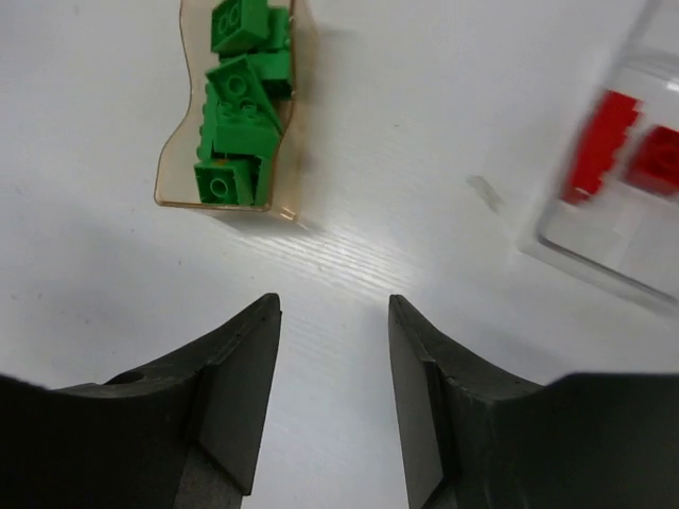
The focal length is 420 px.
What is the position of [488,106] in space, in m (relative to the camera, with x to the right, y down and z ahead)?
(0.099, -0.103, 0.295)

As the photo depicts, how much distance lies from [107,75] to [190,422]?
1.258 feet

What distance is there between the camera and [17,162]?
1.196ft

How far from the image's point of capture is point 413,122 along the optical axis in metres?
0.30

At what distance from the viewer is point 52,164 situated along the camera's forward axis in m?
0.36

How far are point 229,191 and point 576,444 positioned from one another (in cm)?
27.3

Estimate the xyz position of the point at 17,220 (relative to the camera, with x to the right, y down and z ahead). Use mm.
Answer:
(-289, -27, 359)

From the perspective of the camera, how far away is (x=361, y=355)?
0.29 metres

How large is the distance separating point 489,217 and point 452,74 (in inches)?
4.28

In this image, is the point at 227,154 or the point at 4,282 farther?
the point at 4,282

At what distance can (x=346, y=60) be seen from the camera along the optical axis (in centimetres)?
31.8

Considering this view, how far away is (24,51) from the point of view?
374 millimetres

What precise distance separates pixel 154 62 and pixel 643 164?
1.224 ft

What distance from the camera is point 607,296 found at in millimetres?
270

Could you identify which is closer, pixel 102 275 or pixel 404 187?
pixel 404 187

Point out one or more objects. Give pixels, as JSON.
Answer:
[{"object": "clear bin", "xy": [594, 260]}]

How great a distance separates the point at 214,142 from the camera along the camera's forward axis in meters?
0.28

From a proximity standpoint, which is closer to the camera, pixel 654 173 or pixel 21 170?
pixel 654 173
